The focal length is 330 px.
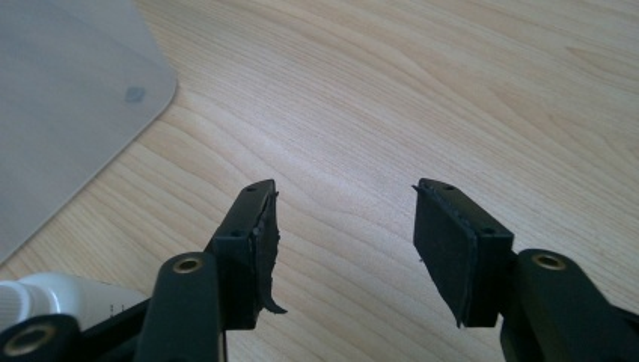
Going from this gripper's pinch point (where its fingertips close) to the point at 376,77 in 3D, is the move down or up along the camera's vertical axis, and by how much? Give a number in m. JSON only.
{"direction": "up", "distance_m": 0.069}

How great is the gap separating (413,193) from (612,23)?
17.9 cm

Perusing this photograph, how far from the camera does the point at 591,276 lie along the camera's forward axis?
0.471 ft

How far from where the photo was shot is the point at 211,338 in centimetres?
5.0

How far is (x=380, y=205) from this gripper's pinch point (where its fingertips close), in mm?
55

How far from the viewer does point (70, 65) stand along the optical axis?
0.722ft

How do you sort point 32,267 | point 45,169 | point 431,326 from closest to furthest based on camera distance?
point 431,326
point 32,267
point 45,169

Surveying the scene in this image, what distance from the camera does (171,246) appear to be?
160mm

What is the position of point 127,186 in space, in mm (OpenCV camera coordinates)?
(-104, 3, 177)

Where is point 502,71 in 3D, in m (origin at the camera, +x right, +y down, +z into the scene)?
(0.110, -0.065, 0.195)

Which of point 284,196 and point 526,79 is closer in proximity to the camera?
point 284,196

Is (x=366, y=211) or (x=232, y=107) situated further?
(x=232, y=107)

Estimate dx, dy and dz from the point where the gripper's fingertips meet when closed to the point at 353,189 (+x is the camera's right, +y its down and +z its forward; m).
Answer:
(0.009, -0.002, 0.055)

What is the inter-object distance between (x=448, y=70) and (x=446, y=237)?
0.492 ft

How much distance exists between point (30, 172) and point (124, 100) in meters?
0.065

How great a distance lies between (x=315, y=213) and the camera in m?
0.163

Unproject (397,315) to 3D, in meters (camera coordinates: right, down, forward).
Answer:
(0.034, 0.058, 0.140)

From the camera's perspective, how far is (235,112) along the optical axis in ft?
0.636

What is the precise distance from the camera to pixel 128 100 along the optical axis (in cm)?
20.3

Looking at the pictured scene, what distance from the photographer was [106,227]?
167 millimetres

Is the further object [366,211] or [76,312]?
[366,211]

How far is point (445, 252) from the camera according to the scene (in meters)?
0.082

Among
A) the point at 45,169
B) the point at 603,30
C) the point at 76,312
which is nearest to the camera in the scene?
the point at 76,312

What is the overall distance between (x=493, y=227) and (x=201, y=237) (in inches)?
5.23

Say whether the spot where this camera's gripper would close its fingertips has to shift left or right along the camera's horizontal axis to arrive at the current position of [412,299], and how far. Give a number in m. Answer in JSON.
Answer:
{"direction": "right", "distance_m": 0.032}

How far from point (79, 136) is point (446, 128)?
213mm

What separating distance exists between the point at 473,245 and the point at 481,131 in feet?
0.422
